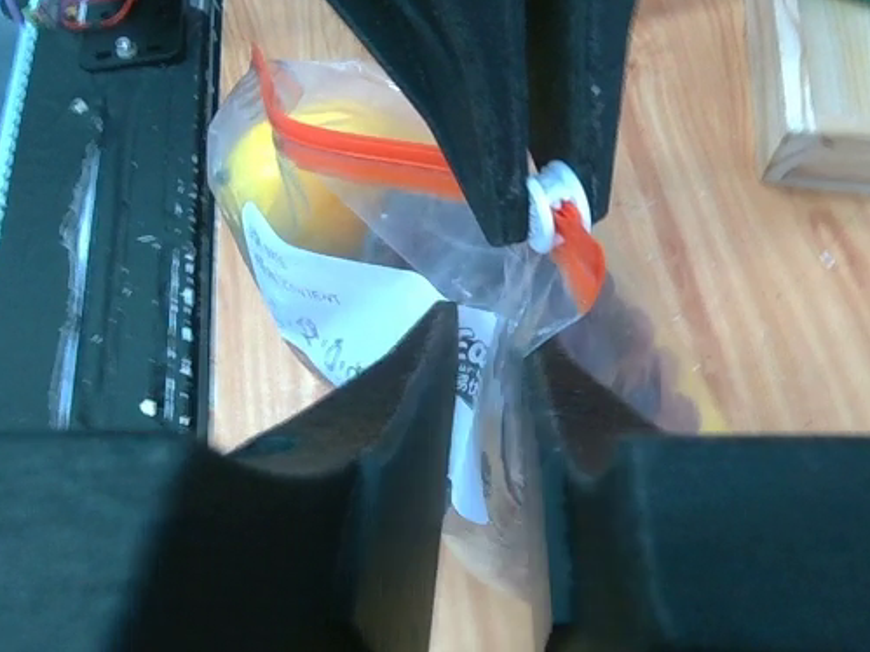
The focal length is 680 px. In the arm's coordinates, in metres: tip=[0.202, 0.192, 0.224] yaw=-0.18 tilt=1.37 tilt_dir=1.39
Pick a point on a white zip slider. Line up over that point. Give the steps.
White zip slider: pixel (553, 187)
Where the gripper would land: (486, 320)
Offset right in the picture ≈ 0.012 m
Offset up in the picture ≈ 0.010 m
Picture right, in the arm's axes = (cos(yaw), sin(yaw)) = (cos(-0.18), sin(-0.18)) = (0.984, -0.179)
Picture up, in the arm's axes = (-sin(yaw), cos(yaw)) = (0.179, 0.984)
Move = offset right × picture right + offset up × picture up = 0.012 × (0.984, -0.179) + 0.010 × (0.179, 0.984) = (0.014, 0.008) m
New position = tip + move = (0.202, 0.192) + (0.014, 0.008) = (0.216, 0.200) m
Length of the move = √(0.014² + 0.008²) = 0.016 m
Lined up before moving (within 0.02 m)? 0.016 < 0.02, so yes
